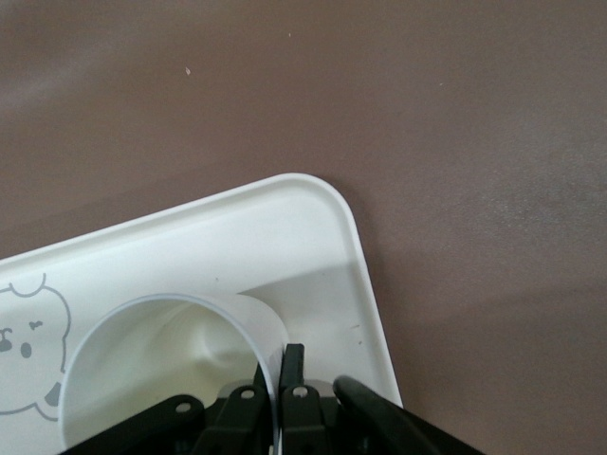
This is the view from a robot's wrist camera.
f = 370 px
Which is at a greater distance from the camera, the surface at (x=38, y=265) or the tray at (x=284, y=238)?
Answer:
the surface at (x=38, y=265)
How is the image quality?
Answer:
slightly grainy and soft
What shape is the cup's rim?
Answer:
round
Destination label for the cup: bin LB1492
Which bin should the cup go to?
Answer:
bin LB1492
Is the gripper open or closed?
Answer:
The gripper is nearly closed, pinching the cup's wall between its fingers.
